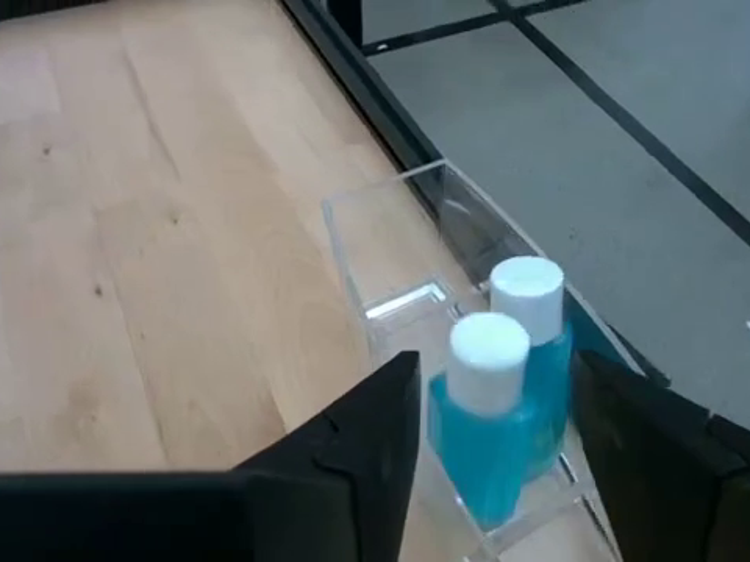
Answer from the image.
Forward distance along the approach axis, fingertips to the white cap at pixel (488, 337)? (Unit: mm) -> 10
